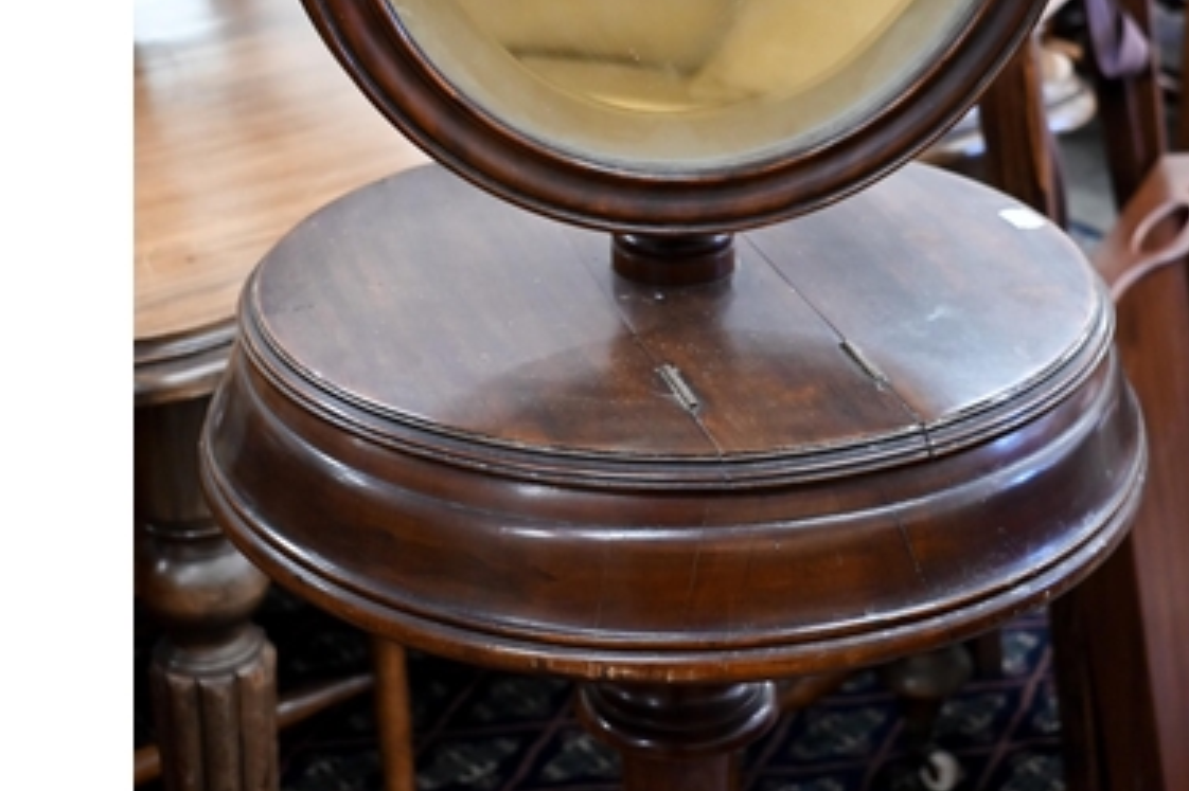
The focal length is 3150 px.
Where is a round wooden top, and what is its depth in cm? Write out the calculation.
Pixel: (675, 433)
Edge pixels: (211, 433), (1139, 433)
Apparent span = 1139 - 211 = 928 px
Physical span: about 39.5 cm
Depth = focal length * physical span / apparent span = 3150 * 39.5 / 928 = 134.1 cm
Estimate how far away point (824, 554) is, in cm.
129.0
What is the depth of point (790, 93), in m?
1.38
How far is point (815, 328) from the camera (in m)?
1.40
